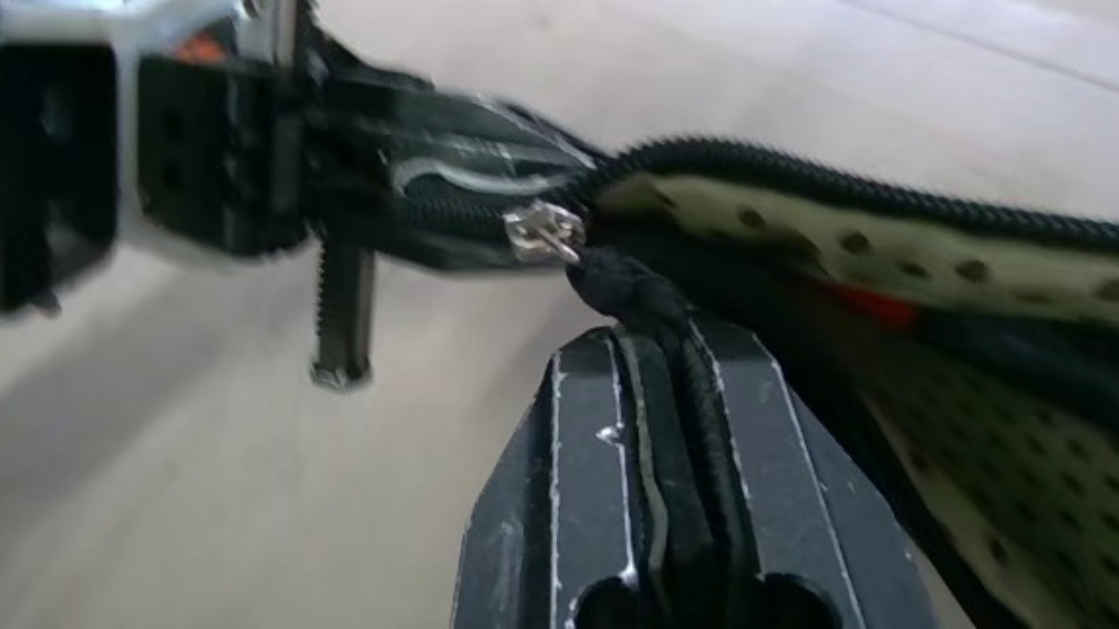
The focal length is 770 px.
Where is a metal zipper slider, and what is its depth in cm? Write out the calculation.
Pixel: (545, 231)
Edges: (507, 229), (585, 235)
Span in pixels = √((585 - 507)² + (235 - 229)²) = 78 px
True span ≈ 1.3 cm
Distance = focal length · true span / span in pixels = 770 · 1.3 / 78 = 12.8 cm
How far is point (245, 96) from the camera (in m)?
0.129
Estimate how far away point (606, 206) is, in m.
0.113
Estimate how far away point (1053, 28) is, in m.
0.212
